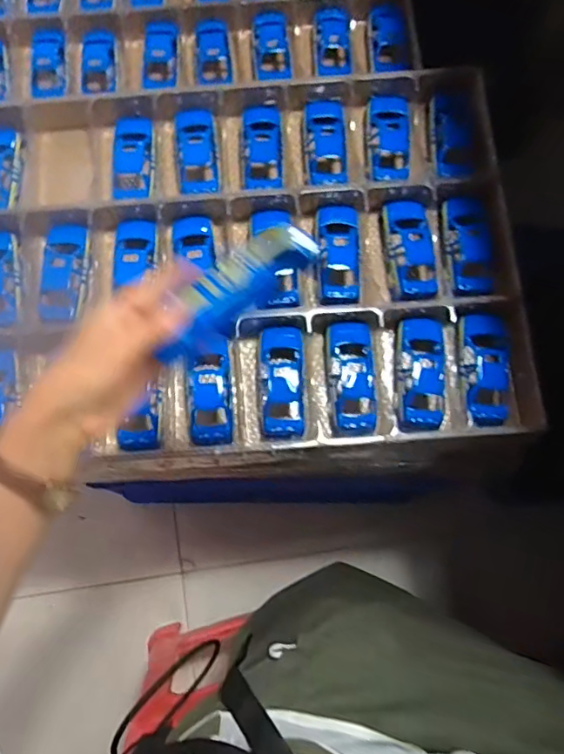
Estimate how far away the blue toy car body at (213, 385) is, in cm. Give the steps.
Opposite edges: (219, 339), (222, 445)
Physical size ≈ 11.8 cm
Size in the image = √((222 - 219)² + (445 - 339)²) = 106 px
Focal length ≈ 530 px
Distance from the camera = focal length × physical size / size in the image = 530 × 11.8 / 106 = 59.0 cm
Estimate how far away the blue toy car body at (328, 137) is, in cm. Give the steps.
Opposite edges: (323, 100), (326, 185)
Physical size ≈ 10.6 cm
Size in the image = √((326 - 323)² + (185 - 100)²) = 85 px
Distance from the camera = focal length × physical size / size in the image = 530 × 10.6 / 85 = 66.1 cm
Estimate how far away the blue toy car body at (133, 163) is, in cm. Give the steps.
Opposite edges: (132, 117), (132, 199)
Physical size ≈ 10.1 cm
Size in the image = 199 - 117 = 82 px
Distance from the camera = focal length × physical size / size in the image = 530 × 10.1 / 82 = 65.3 cm
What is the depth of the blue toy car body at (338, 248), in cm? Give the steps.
Opposite edges: (336, 205), (340, 304)
Physical size ≈ 11.6 cm
Size in the image = √((340 - 336)² + (304 - 205)²) = 99 px
Distance from the camera = focal length × physical size / size in the image = 530 × 11.6 / 99 = 62.1 cm
